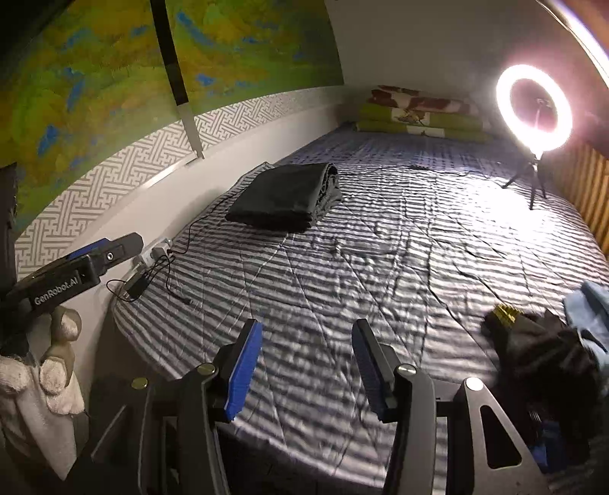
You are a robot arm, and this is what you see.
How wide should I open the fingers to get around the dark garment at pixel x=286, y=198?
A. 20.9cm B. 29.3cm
B
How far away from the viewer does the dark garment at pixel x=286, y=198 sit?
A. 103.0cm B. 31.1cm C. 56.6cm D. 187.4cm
C
